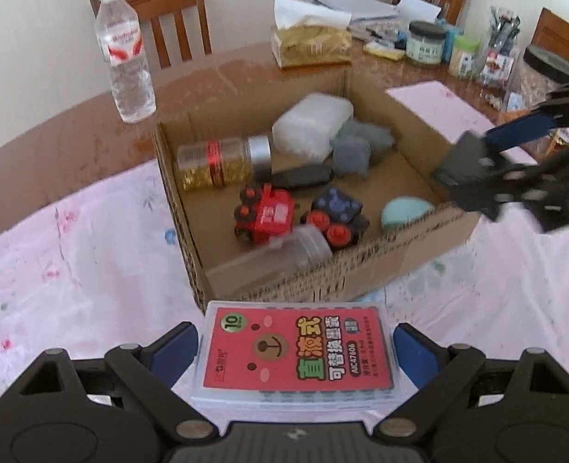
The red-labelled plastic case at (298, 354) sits 13.8 centimetres from the camera.
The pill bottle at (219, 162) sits 32.4 centimetres from the camera.
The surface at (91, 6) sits 85.2 centimetres from the camera.
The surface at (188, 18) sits 103.3 centimetres from the camera.
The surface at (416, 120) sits 32.3 centimetres from the camera.
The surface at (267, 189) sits 30.2 centimetres from the camera.
